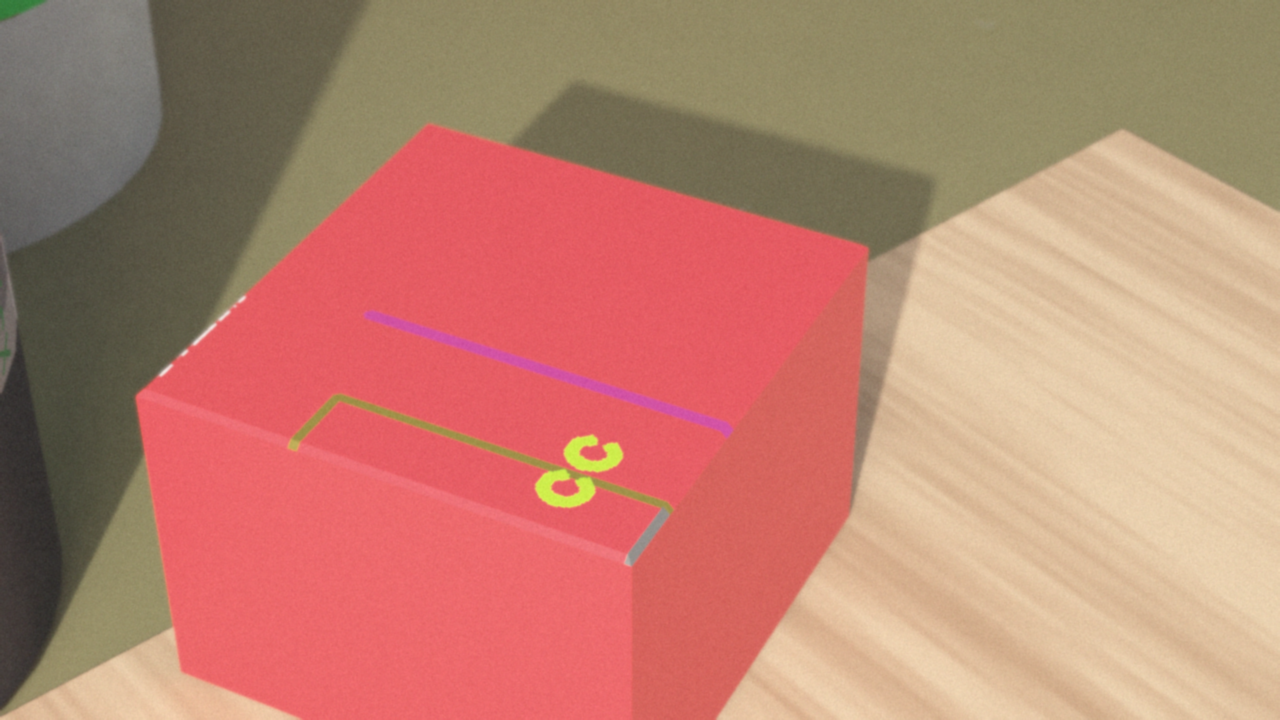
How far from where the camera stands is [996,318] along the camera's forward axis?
37.0 centimetres

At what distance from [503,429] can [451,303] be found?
0.083 feet

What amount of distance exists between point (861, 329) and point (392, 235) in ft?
0.201

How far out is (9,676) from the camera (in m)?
0.305

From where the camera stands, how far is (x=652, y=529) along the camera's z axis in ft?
0.860

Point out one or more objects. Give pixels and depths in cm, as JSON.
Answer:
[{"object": "box", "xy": [508, 448], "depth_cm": 27.2}]

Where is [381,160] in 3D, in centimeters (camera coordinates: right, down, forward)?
(-4.4, -3.4, 40.7)

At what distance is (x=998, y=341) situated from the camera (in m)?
0.365

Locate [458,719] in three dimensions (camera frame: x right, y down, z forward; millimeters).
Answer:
(-22, 43, 287)

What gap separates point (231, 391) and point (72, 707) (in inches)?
2.08

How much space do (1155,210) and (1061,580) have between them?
0.302 feet

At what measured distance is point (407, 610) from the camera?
0.919 ft

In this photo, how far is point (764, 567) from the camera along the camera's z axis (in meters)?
0.303

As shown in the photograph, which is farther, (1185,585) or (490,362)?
(1185,585)

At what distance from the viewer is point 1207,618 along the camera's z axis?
0.318 metres

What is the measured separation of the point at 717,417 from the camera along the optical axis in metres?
0.277

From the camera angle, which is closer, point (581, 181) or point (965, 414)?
point (581, 181)

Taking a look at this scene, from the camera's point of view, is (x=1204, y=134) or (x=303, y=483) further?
(x=1204, y=134)
